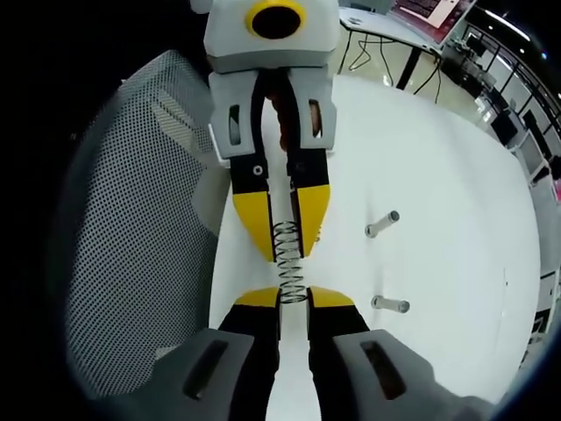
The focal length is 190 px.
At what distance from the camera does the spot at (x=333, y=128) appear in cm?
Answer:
About 11 centimeters
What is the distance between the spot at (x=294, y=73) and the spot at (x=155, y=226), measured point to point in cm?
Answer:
About 19 centimeters
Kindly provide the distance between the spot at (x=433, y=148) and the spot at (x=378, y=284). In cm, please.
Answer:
About 29 centimeters
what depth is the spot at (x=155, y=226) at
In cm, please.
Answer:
About 16 centimeters
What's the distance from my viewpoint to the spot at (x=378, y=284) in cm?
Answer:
About 19 centimeters
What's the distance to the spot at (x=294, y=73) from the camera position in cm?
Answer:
About 10 centimeters
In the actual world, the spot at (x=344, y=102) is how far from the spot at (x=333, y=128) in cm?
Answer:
About 26 centimeters
